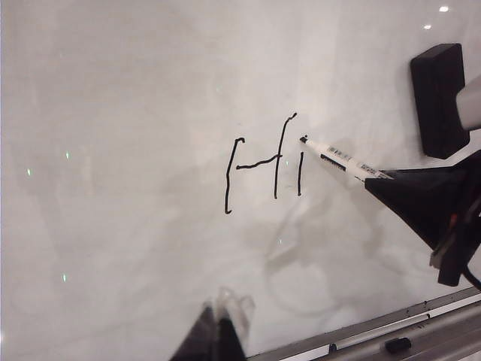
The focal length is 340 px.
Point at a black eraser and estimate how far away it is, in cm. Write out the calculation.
Location: (440, 98)
Edge pixels: (434, 46), (444, 158)
Apparent size = sqrt((444 - 434)**2 + (158 - 46)**2) = 112 px
Real size ~ 12.8 cm
Depth = focal length * real size / apparent size = 340 * 12.8 / 112 = 38.9 cm
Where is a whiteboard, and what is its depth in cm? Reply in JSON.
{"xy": [113, 113], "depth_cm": 26.8}
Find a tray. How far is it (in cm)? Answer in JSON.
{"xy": [433, 325], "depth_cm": 52.5}
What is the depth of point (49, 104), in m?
0.249
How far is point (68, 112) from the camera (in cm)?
25.5
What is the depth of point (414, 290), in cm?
50.7
